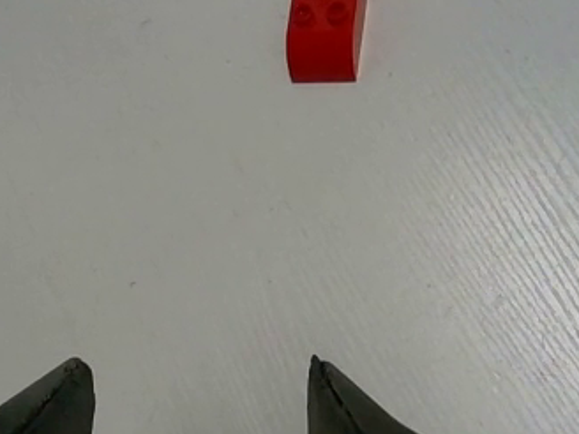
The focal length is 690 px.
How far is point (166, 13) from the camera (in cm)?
37.2
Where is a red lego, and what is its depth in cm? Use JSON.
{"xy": [329, 20], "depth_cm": 31.6}
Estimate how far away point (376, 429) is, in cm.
10.4
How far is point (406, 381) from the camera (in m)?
0.294
